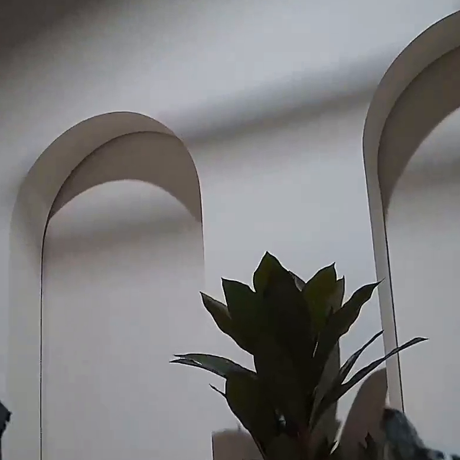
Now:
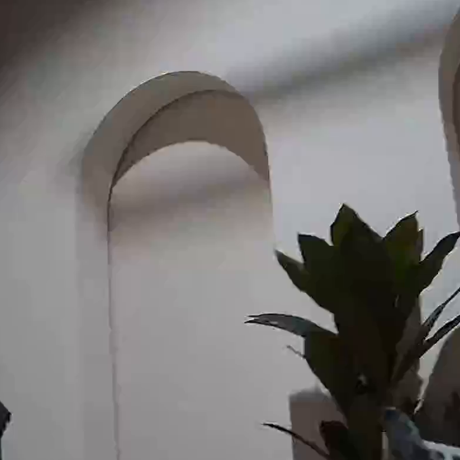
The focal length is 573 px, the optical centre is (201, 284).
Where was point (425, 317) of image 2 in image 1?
[343, 362]
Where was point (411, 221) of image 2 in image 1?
[330, 270]
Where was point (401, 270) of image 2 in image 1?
[320, 316]
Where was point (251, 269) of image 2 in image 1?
[178, 309]
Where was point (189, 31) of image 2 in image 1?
[133, 72]
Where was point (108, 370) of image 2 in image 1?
[35, 402]
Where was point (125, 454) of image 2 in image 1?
out of view
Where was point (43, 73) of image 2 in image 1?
out of view
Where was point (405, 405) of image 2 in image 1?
[323, 446]
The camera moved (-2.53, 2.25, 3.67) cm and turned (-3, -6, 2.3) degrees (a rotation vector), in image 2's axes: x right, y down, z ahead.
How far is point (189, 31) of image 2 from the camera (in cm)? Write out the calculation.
Same point in image 1: (133, 72)
Lens distortion: too large to triangulate
Depth ≈ 187.0 cm
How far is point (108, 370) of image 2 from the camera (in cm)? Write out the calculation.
Same point in image 1: (35, 402)
Lens distortion: small
Corrected for the turn = (35, 402) rotated by (3, 6, -2.3) degrees = (104, 374)
Parallax in x = 104 - 108 = -4 px, too small to triangulate
Depth ≈ 211.9 cm
